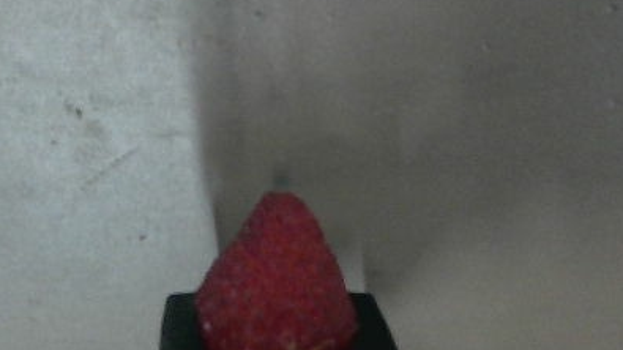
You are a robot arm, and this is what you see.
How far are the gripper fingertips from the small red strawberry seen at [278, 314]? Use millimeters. 34
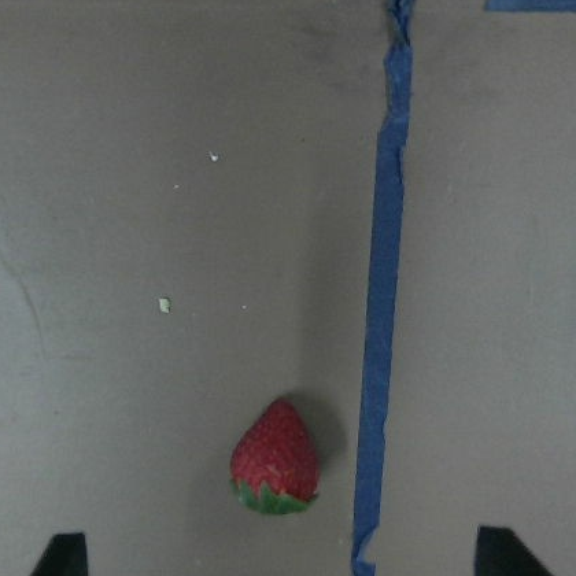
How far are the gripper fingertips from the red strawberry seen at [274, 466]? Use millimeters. 45
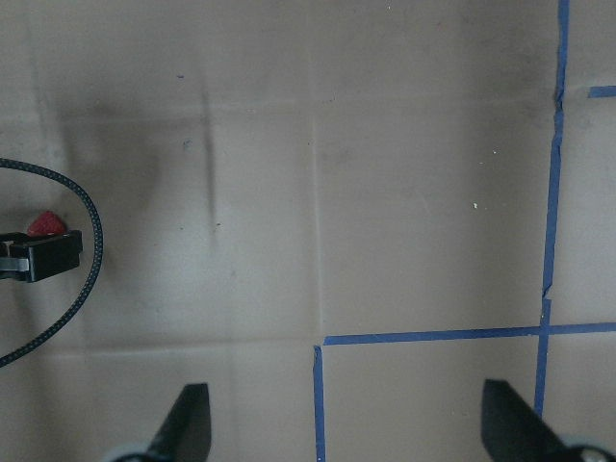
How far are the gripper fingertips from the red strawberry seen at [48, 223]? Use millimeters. 367
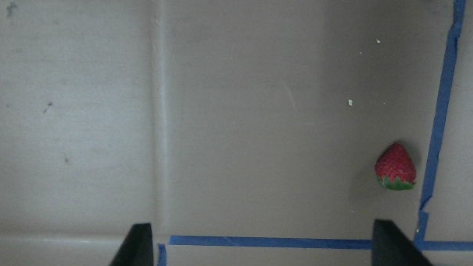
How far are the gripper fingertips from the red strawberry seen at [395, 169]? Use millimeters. 163
